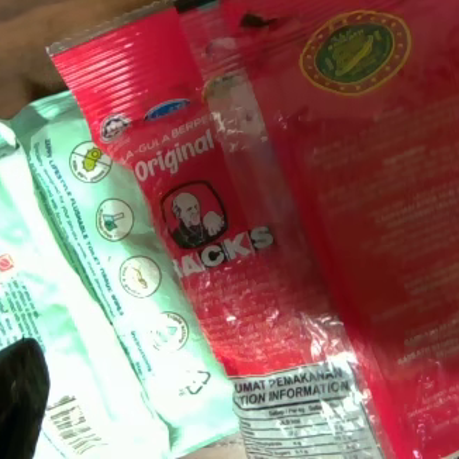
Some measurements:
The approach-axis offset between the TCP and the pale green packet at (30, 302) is 5 cm.
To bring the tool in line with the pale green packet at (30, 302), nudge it left.
